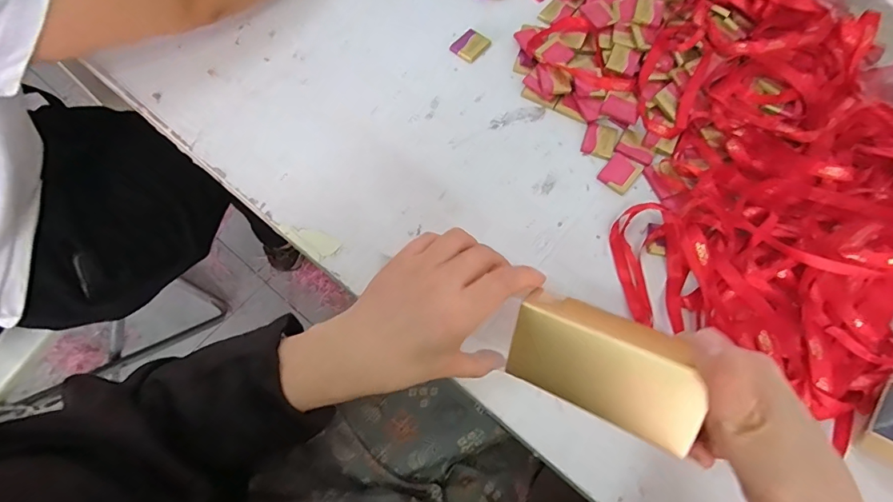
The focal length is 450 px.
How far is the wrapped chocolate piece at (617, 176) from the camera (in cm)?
45.9
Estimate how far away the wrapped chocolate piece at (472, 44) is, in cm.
51.9
